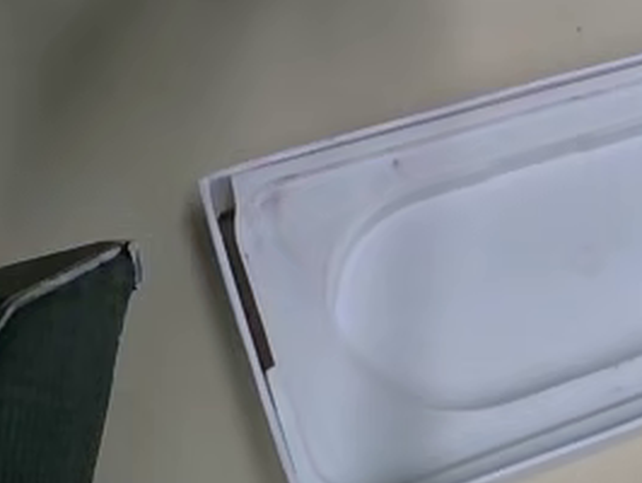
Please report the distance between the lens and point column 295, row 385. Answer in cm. 23.2 centimeters
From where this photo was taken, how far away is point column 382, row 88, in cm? 27.0 centimeters
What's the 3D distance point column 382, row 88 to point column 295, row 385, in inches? 3.6 inches
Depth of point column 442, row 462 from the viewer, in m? 0.222 meters
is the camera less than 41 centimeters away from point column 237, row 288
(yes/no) yes
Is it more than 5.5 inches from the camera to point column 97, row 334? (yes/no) no
